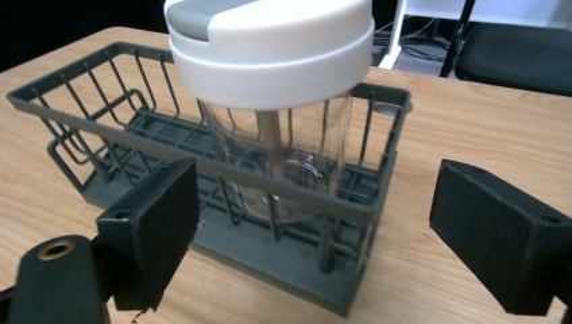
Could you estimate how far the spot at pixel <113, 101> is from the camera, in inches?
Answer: 10 inches
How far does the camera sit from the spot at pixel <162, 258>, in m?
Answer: 0.07 metres
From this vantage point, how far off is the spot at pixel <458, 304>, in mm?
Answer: 179 millimetres
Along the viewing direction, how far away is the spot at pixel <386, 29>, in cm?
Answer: 187 centimetres
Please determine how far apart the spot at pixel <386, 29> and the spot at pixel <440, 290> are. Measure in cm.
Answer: 201 centimetres
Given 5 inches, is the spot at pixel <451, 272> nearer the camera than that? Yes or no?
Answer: no
